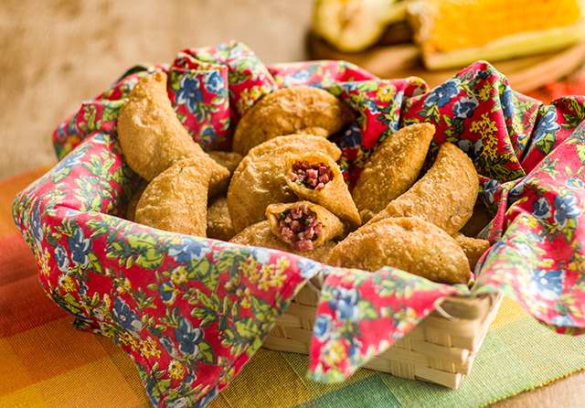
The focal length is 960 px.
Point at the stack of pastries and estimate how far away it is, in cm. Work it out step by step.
Position in the image: (304, 185)
Opposite edges: (121, 144), (488, 242)
Size in pixels = √((488 − 121)² + (242 − 144)²) = 380 px
Actual size ≈ 29.8 cm
Depth = focal length × actual size ÷ size in pixels = 960 × 29.8 ÷ 380 = 75.3 cm
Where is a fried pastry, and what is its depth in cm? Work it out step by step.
Position in the image: (403, 250)
Opposite edges: (339, 242), (465, 257)
Size in pixels = √((465 − 339)² + (257 − 242)²) = 127 px
Actual size ≈ 8.9 cm
Depth = focal length × actual size ÷ size in pixels = 960 × 8.9 ÷ 127 = 67.3 cm
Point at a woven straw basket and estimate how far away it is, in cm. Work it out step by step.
Position in the image: (416, 348)
Opposite edges: (271, 330), (482, 341)
Size in pixels = √((482 − 271)² + (341 − 330)²) = 211 px
Actual size ≈ 14.4 cm
Depth = focal length × actual size ÷ size in pixels = 960 × 14.4 ÷ 211 = 65.5 cm
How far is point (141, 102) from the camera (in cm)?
81.8
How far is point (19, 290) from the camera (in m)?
0.803
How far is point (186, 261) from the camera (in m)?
0.660
